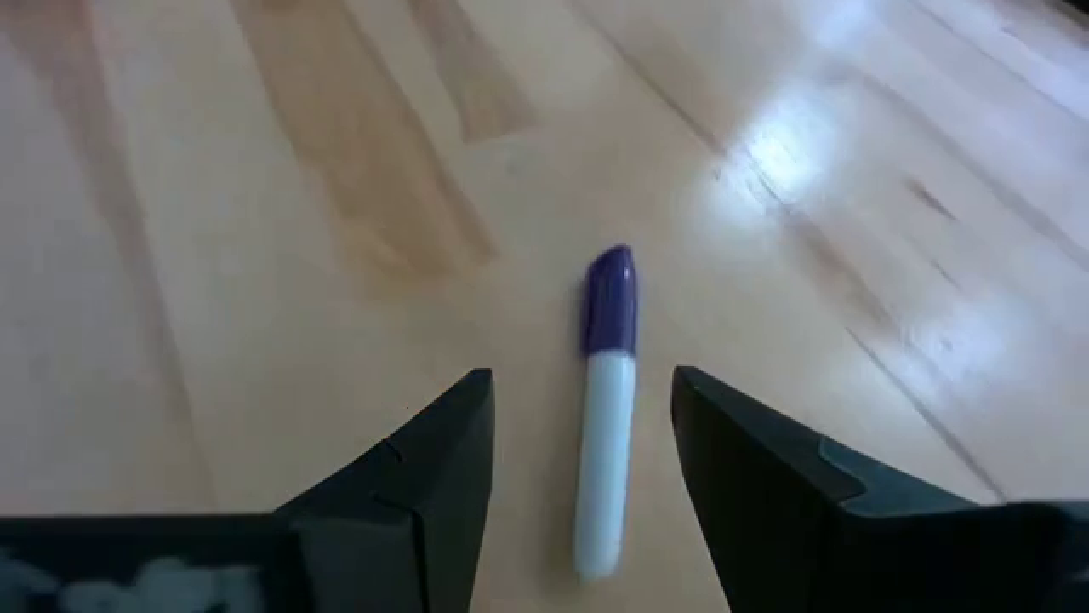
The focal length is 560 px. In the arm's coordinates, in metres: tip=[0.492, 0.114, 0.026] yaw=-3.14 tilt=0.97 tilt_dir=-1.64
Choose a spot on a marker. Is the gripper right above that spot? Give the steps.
Marker: at (599, 424)
Where the gripper would land: (569, 458)
Offset right in the image ~ 0.007 m
Offset up in the image ~ 0.007 m
Image right, in the arm's axes = (cos(yaw), sin(yaw)) = (cos(-3.14), sin(-3.14)) = (-1.000, -0.002)
Image up, in the arm's axes = (-sin(yaw), cos(yaw)) = (0.002, -1.000)
Move = offset right * image right + offset up * image up = 0.007 * (-1.000, -0.002) + 0.007 * (0.002, -1.000) = (-0.007, -0.007) m
New position = tip + move = (0.492, 0.114) + (-0.007, -0.007) = (0.485, 0.107) m
Length of the move = sqrt((-0.007)**2 + (-0.007)**2) = 0.010 m
Lined up (within 0.02 m)? 0.010 < 0.02, so yes
